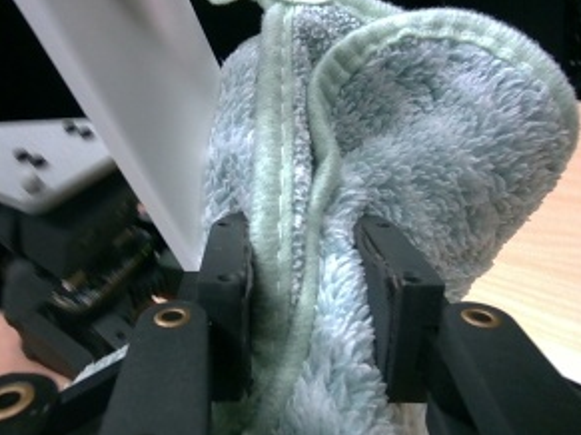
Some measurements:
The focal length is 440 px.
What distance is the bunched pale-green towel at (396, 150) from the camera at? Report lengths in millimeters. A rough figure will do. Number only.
109
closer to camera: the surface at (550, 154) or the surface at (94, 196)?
surface at (550, 154)
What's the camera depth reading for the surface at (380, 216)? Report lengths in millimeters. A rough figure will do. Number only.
100
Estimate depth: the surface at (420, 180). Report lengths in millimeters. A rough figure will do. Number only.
105
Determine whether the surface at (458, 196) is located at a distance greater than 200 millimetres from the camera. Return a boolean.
false
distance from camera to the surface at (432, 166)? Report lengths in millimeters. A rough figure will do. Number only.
104
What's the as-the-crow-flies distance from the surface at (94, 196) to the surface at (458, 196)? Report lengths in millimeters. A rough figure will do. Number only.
122
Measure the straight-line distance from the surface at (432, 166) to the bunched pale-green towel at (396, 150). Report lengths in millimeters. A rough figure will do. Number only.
10
